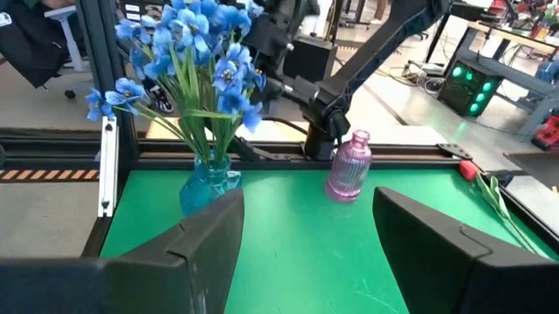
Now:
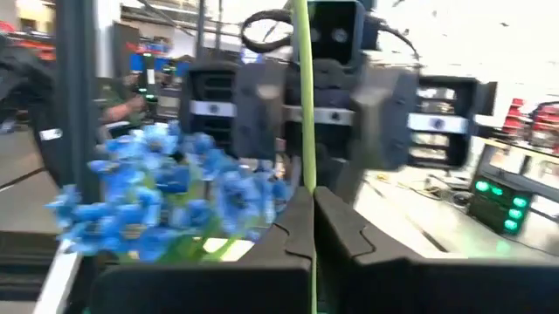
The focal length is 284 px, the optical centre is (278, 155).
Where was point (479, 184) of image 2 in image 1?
[454, 69]
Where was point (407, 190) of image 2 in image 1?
[385, 77]
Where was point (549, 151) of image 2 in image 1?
[527, 33]
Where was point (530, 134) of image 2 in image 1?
[514, 16]
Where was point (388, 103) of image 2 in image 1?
out of view
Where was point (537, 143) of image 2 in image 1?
[517, 25]
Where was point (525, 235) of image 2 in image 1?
[484, 116]
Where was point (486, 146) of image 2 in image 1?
[468, 29]
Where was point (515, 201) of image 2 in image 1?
[483, 85]
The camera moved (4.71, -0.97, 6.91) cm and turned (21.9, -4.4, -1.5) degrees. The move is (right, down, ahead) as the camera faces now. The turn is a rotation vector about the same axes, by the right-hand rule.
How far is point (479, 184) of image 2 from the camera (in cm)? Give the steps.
In image 1: (454, 69)
Lens distortion: small
Without the rotation = (454, 69) rotated by (-21.9, 4.4, 1.5) degrees = (479, 184)
Disparity in x = 479 - 479 = 0 px, too small to triangulate
Estimated depth ≈ 311.0 cm
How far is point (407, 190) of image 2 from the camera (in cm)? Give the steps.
In image 1: (385, 77)
Lens distortion: small
Without the rotation = (385, 77) rotated by (-21.9, 4.4, 1.5) degrees = (408, 190)
Disparity in x = 408 - 407 = 1 px, too small to triangulate
Estimated depth ≈ 369.7 cm
